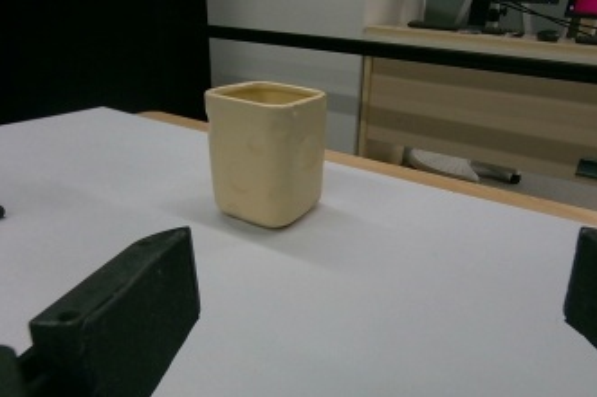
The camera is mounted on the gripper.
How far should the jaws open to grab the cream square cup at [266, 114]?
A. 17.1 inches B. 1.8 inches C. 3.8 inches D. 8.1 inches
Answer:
C
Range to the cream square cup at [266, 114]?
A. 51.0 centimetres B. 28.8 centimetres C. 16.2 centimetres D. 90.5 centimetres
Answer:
B
